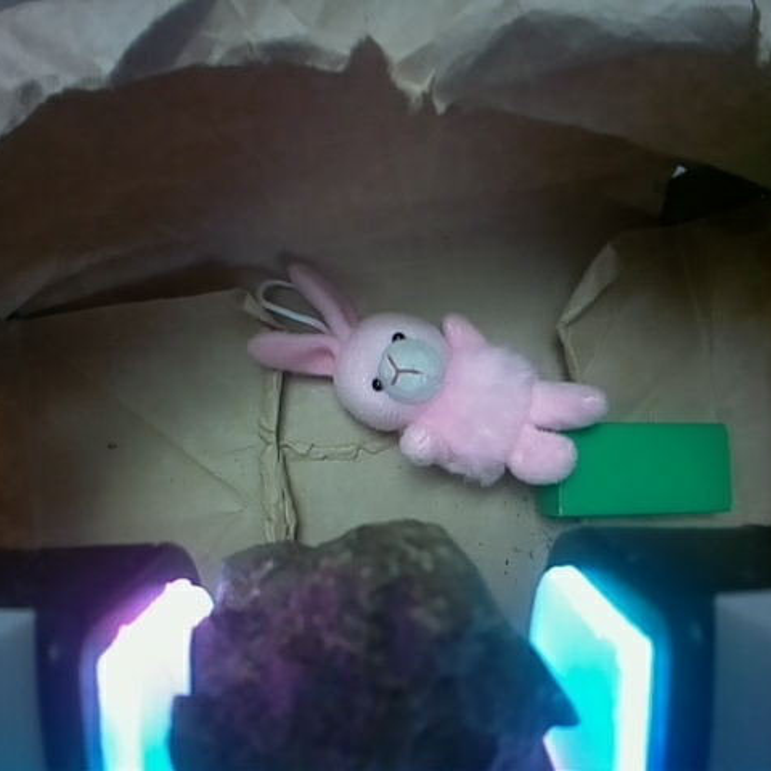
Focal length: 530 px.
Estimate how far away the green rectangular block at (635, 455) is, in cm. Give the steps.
Actual size: about 3.0 cm
Edge pixels: (635, 424), (635, 514)
Size in pixels = 514 - 424 = 90 px
Distance = focal length * actual size / size in pixels = 530 * 3.0 / 90 = 17.7 cm
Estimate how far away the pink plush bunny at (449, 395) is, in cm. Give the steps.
Actual size: about 9.7 cm
Edge pixels: (315, 324), (575, 462)
Size in pixels = sqrt((575 - 315)^2 + (462 - 324)^2) = 294 px
Distance = focal length * actual size / size in pixels = 530 * 9.7 / 294 = 17.5 cm
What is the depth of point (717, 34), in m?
0.08
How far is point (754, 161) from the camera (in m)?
0.13
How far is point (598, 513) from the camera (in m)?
0.17
